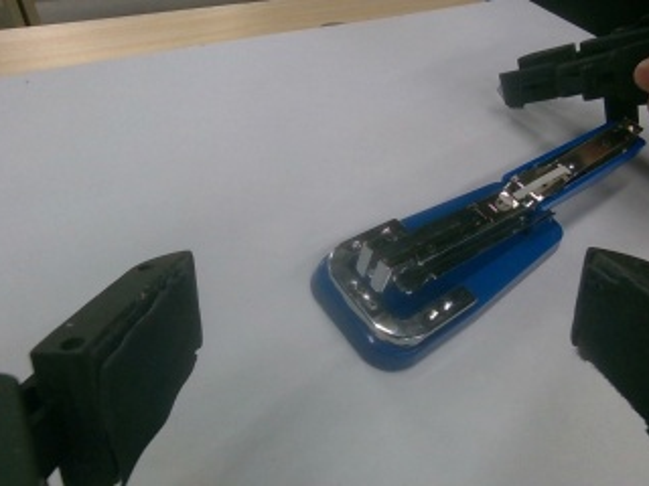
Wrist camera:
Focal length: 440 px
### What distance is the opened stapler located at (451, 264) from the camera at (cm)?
17.7

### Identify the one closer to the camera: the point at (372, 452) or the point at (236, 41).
point at (372, 452)

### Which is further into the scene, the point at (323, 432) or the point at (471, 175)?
point at (471, 175)

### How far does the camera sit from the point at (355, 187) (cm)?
23.9

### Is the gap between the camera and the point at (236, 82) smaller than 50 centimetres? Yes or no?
Yes

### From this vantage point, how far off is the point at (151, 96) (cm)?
26.4

